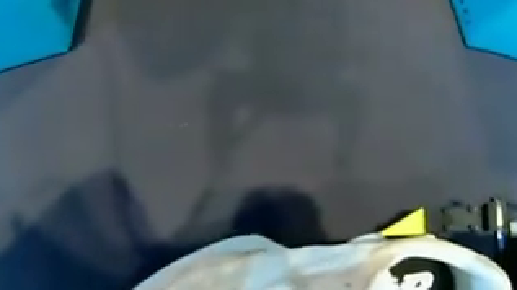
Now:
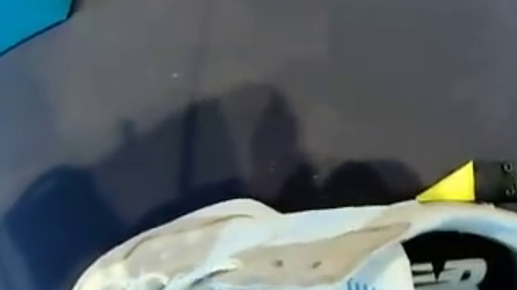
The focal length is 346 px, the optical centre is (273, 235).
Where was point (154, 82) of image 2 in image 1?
[164, 126]
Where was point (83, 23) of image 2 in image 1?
[86, 55]
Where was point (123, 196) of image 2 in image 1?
[137, 228]
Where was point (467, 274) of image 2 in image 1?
[419, 283]
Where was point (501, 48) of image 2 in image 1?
[444, 111]
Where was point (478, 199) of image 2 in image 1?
[427, 232]
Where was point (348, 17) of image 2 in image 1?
[330, 83]
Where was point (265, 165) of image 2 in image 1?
[265, 205]
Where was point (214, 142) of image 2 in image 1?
[222, 184]
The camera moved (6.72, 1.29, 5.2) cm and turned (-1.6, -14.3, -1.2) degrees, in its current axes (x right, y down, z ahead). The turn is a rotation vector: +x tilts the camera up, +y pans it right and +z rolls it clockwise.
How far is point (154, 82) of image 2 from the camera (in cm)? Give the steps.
Same point in image 1: (164, 126)
Lens distortion: too large to triangulate
Depth: about 22.4 cm
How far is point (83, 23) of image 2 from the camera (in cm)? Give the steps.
Same point in image 1: (86, 55)
Lens distortion: too large to triangulate
Depth: about 23.2 cm
